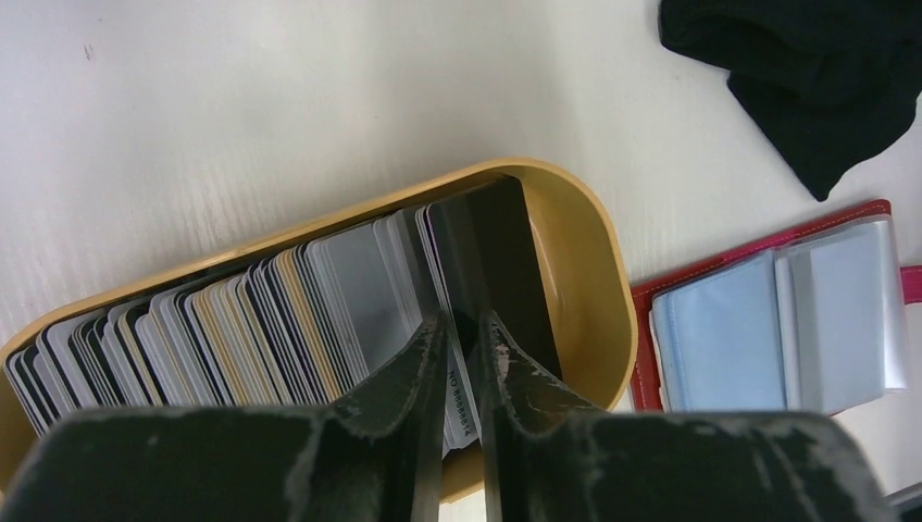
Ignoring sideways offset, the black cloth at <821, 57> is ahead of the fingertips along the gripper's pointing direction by 113 mm.
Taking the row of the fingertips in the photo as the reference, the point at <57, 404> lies below it.
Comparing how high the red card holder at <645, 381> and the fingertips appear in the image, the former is lower.
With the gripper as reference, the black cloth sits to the right.
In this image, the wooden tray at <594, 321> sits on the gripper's right.
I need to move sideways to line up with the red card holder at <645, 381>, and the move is 82 mm to the right.
